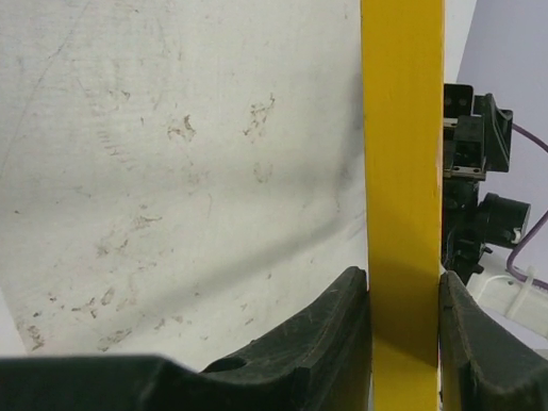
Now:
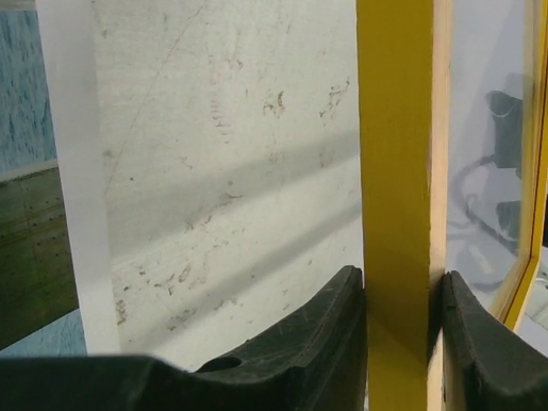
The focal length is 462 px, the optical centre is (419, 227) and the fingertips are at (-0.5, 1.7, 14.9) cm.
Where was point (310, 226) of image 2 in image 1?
[260, 240]
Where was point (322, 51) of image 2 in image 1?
[231, 72]
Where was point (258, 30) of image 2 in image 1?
[140, 60]
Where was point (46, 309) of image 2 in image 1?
out of view
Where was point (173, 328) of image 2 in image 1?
[106, 349]
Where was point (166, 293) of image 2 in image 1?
[88, 316]
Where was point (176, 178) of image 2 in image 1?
[73, 207]
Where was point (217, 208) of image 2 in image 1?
[133, 231]
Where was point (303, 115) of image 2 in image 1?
[222, 135]
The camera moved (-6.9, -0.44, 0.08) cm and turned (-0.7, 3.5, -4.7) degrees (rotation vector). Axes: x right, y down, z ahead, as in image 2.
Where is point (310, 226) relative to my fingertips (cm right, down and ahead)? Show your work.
Same point in image 1: (260, 240)
Lens distortion: small
Corrected for the turn = (260, 240) rotated by (0.7, -3.5, 4.7) degrees = (227, 220)
Disparity in x = 227 - 310 = -83 px
Pixels from centre = 227 - 419 = -192 px
Depth = (focal length * move right - pixels from centre * move ahead) / disparity = (462 * (-6.9) - (-192) * 0.08) / (-83) = (-3187.8 - (-15.36)) / (-83) = -3172.44 / (-83) = 38.2 cm
Right of the camera = (x - centre x) * depth / focal length = (310 - 419) * 38.2 / 462 = -9.0 cm
Down from the camera = (y - centre y) * depth / focal length = (226 - 227) * 38.2 / 462 = -0.1 cm
Offset = (right, down, depth) - fingertips = (-9.0, -0.1, 38.2) - (-0.5, 1.7, 14.9) = (-8.5, -1.8, 23.3) cm
Between the fingers? no
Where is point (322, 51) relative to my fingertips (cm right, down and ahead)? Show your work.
Same point in image 1: (231, 72)
Lens distortion: small
Corrected for the turn = (231, 72) rotated by (0.7, -3.5, 4.7) degrees = (210, 45)
Disparity in x = 210 - 322 = -112 px
Pixels from centre = 210 - 419 = -209 px
Depth = (focal length * move right - pixels from centre * move ahead) / disparity = (462 * (-6.9) - (-209) * 0.08) / (-112) = (-3187.8 - (-16.72)) / (-112) = -3171.08 / (-112) = 28.3 cm
Right of the camera = (x - centre x) * depth / focal length = (322 - 419) * 28.3 / 462 = -5.9 cm
Down from the camera = (y - centre y) * depth / focal length = (51 - 227) * 28.3 / 462 = -10.8 cm
Offset = (right, down, depth) - fingertips = (-5.9, -10.8, 28.3) - (-0.5, 1.7, 14.9) = (-5.4, -12.5, 13.4) cm
Between the fingers? no
